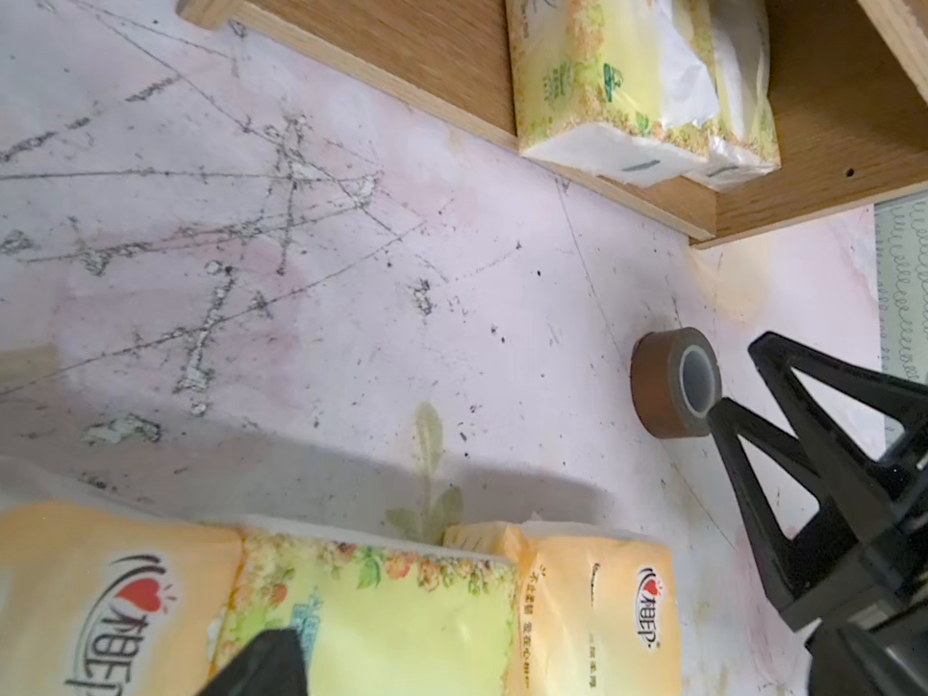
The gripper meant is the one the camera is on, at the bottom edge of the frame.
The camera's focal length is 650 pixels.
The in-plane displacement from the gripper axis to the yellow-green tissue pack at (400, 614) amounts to 4.2 centimeters to the left and 5.9 centimeters down.
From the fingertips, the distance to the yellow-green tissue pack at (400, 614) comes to 9.1 centimeters.
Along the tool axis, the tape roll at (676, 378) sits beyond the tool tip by 22.6 centimeters.
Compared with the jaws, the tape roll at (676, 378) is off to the right.
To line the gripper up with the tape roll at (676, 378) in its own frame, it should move 6.3 centimeters to the right and 10.3 centimeters down.
